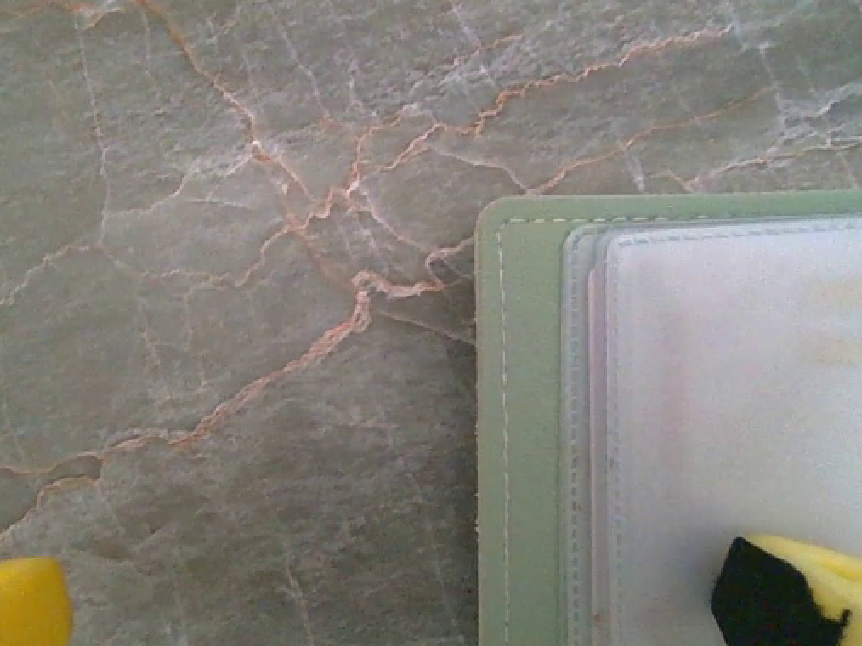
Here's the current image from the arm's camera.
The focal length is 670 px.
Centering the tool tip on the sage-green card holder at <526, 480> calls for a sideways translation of 2 centimeters right.
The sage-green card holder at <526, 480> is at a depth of 10 centimeters.
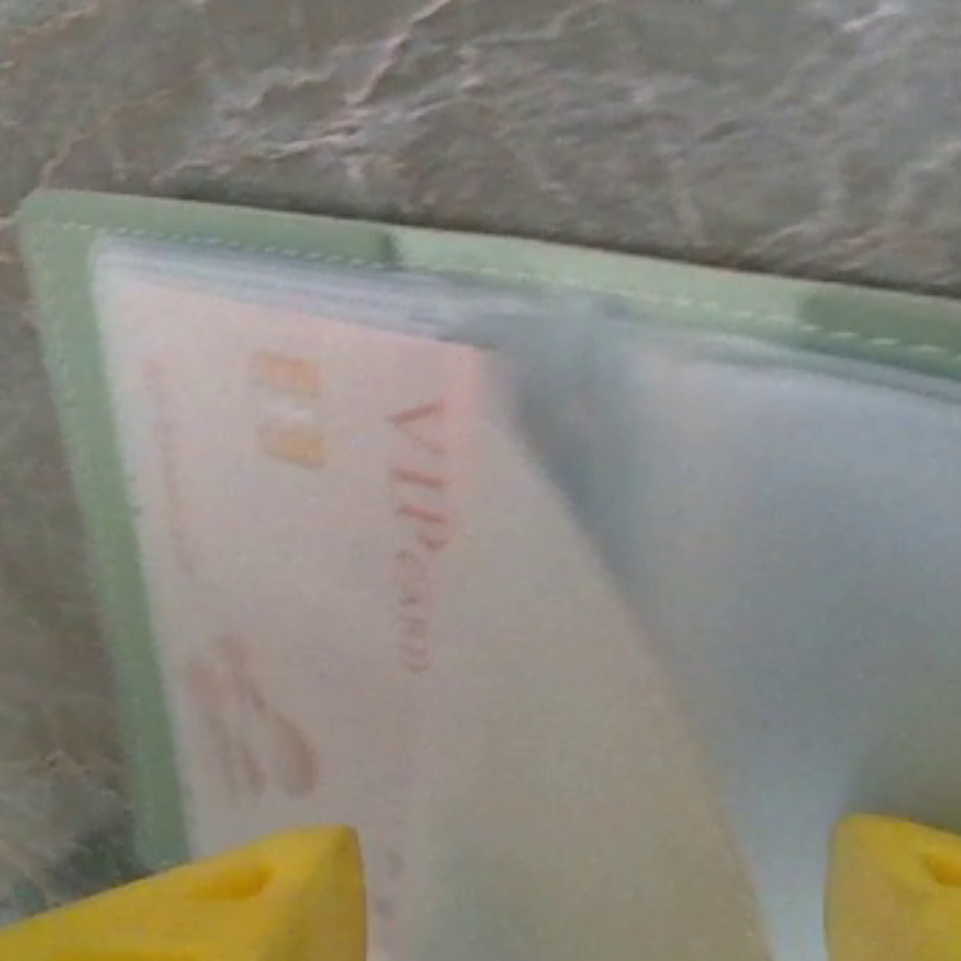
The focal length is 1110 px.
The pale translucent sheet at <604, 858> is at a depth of 11 centimeters.
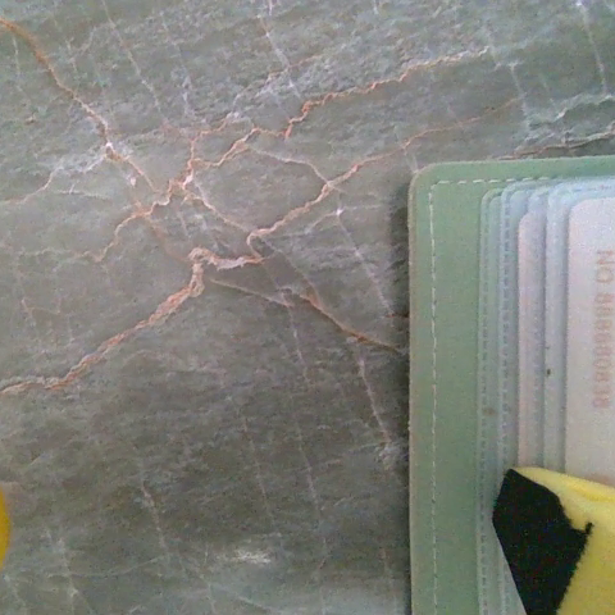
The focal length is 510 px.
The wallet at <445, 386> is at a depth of 10 centimeters.
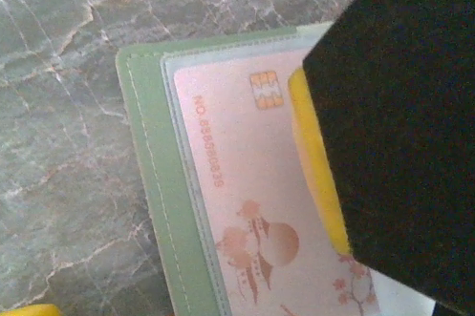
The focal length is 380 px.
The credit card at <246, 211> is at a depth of 11 centimeters.
